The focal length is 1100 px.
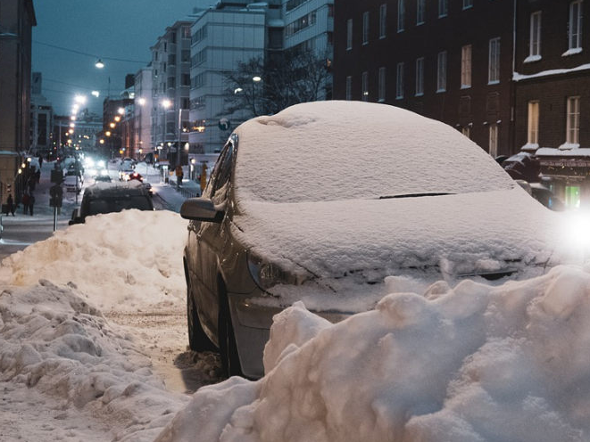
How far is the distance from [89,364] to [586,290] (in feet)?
14.5

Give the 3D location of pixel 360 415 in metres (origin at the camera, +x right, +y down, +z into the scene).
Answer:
(0.19, 0.58, 3.25)

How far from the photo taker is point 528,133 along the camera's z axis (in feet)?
139

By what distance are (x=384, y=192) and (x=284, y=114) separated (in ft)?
4.53

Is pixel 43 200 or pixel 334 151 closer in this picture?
pixel 334 151

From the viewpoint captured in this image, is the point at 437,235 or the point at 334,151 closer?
the point at 437,235

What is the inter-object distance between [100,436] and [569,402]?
9.56 ft

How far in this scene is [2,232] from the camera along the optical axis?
1617 inches

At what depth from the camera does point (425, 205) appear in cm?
660

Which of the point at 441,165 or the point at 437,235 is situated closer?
the point at 437,235

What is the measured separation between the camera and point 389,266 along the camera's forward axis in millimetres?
5859

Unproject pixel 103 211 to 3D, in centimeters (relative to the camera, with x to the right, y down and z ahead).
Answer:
(-404, -20, 2324)

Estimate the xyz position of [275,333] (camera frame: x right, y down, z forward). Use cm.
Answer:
(-7, 43, 419)

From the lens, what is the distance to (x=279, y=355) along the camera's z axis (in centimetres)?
401

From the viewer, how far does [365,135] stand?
7516mm

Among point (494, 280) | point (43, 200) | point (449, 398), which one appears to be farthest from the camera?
point (43, 200)

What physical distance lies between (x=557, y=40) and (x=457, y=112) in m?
8.59

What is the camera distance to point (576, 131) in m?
39.0

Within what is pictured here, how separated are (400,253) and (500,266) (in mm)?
550

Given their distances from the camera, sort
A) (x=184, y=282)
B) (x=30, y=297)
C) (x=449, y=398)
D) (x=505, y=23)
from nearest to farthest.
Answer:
(x=449, y=398)
(x=30, y=297)
(x=184, y=282)
(x=505, y=23)

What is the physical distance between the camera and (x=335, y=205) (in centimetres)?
666

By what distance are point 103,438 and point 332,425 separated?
227cm

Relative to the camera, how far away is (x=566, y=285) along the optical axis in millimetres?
3372
